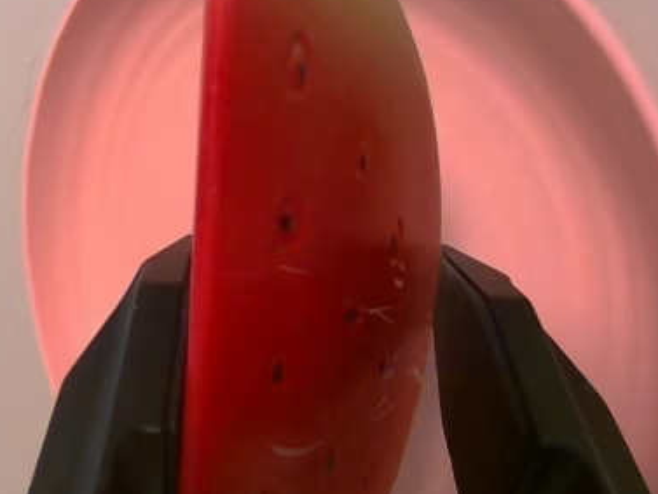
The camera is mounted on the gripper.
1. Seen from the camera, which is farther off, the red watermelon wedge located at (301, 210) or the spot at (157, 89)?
The spot at (157, 89).
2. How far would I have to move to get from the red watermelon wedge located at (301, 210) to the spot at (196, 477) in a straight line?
Approximately 3.0 cm.
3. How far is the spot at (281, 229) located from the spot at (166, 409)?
Approximately 2.3 cm.
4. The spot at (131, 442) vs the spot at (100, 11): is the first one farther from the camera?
No.
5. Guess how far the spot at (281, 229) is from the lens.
Approximately 7.3 cm.
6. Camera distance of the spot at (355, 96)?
Approximately 8.2 cm.
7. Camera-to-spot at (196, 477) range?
Approximately 7.1 cm.
